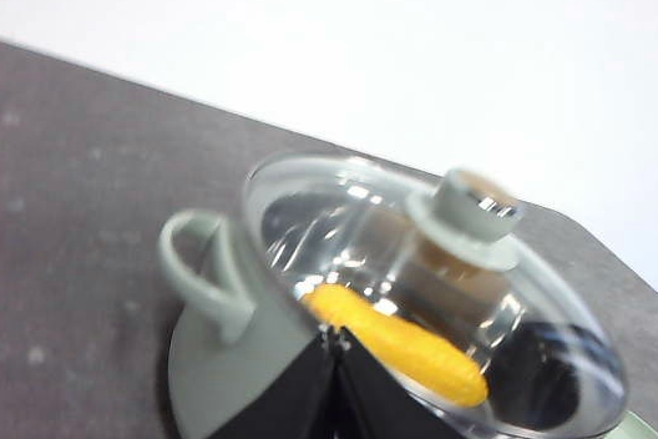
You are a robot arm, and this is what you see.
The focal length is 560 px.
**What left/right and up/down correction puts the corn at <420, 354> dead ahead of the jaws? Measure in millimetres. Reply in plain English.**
52 mm to the right and 120 mm down should do it.

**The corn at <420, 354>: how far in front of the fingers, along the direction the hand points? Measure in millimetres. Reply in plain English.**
It's 182 mm.

